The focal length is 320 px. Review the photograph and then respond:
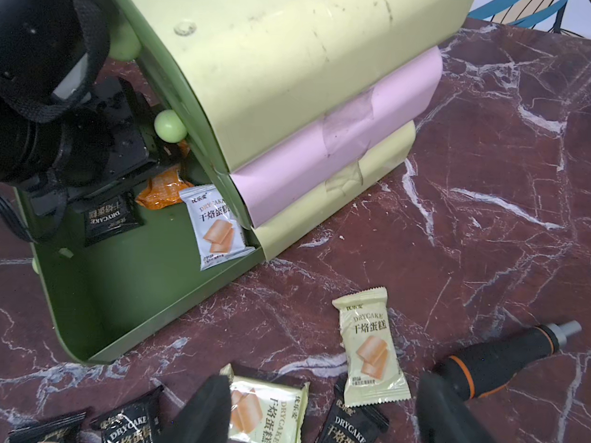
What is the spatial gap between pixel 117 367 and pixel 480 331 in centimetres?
33.6

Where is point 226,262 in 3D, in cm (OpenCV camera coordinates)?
(-6.7, 3.7, 32.7)

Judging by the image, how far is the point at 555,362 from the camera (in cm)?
28.5

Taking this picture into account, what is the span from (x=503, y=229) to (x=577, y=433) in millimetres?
181

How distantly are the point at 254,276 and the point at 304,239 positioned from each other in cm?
6.3

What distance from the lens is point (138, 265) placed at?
0.331m

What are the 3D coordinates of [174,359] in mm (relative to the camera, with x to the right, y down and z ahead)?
(-107, 114, 302)

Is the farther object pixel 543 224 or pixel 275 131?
pixel 543 224

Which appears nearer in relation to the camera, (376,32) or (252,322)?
(376,32)

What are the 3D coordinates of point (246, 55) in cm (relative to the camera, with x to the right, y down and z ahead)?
(-2.1, -6.7, 13.8)

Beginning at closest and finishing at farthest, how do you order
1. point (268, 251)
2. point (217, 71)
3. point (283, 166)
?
point (217, 71) → point (283, 166) → point (268, 251)

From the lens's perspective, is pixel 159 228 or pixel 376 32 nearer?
pixel 376 32

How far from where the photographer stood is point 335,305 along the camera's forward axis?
0.981 ft

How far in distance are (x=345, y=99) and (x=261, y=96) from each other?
0.224 ft

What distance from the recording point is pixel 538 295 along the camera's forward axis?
310 mm

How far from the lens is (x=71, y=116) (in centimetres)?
21.5

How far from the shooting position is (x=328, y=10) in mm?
147

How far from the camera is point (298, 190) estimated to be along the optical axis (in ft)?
0.812

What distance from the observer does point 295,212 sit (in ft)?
0.907

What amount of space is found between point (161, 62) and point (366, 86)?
11.8 centimetres

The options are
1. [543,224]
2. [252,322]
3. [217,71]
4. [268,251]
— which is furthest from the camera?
[543,224]

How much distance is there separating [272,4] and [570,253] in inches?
15.11

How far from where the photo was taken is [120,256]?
1.103 feet
